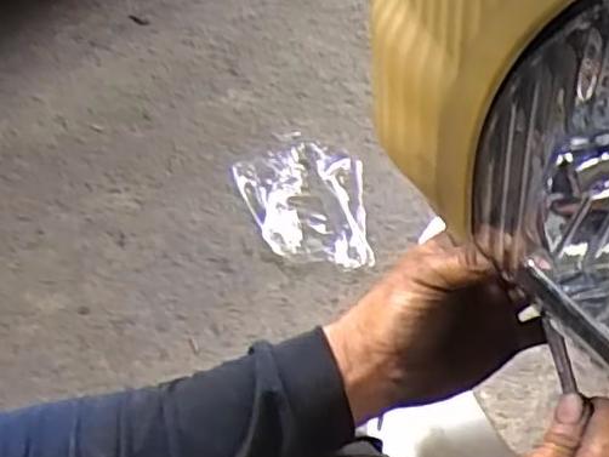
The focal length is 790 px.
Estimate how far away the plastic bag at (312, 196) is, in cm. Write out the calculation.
Edges: (232, 176), (363, 176)
True span ≈ 18.7 cm
Apparent span = 363 - 232 = 131 px
Distance = focal length × true span / apparent span = 790 × 18.7 / 131 = 112.8 cm
